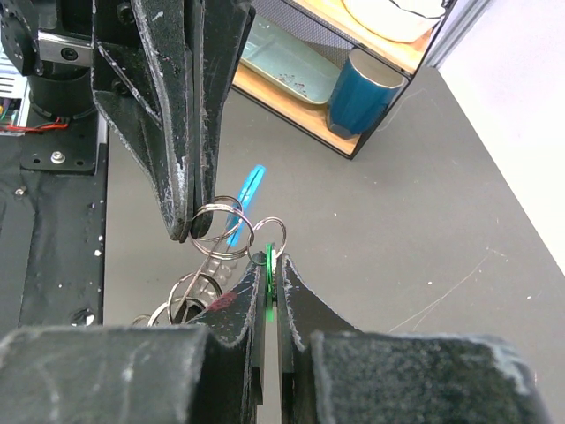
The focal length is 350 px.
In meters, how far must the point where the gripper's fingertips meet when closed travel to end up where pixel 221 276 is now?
0.242

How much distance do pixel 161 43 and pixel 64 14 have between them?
66 mm

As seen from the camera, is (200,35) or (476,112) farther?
(476,112)

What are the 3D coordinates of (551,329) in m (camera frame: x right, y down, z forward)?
(0.401, 0.172, 0.510)

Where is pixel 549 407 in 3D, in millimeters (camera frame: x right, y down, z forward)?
(341, 246, 438)

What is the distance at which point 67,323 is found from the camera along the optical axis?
0.996ft

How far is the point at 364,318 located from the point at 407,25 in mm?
355

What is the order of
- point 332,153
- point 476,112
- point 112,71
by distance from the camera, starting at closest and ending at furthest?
point 112,71
point 332,153
point 476,112

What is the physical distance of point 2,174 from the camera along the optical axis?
34.9 cm

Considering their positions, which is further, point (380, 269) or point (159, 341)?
point (380, 269)

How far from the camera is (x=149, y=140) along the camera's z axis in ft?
0.433

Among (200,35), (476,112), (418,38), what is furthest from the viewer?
(476,112)

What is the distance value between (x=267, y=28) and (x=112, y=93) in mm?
536

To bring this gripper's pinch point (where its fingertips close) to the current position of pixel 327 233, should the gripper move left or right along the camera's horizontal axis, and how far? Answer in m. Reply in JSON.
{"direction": "right", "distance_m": 0.063}

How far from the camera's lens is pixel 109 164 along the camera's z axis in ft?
1.316

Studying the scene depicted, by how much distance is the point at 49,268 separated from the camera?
32.0cm

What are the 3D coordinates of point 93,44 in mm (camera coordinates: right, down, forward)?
(-71, -64, 129)

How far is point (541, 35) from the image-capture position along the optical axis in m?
0.647

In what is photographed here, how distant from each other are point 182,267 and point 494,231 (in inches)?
20.41

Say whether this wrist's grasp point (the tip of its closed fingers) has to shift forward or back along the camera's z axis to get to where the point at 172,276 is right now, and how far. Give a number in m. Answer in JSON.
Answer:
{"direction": "forward", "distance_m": 0.211}

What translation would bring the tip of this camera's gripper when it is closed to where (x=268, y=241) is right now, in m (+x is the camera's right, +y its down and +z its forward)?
(-0.013, 0.012, 0.271)

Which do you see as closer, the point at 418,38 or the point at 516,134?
the point at 418,38

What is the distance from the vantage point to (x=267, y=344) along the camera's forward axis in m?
0.090

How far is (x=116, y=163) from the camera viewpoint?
40.5cm

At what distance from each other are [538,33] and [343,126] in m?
0.465

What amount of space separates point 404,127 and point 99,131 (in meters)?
0.516

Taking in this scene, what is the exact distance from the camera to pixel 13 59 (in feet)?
1.081
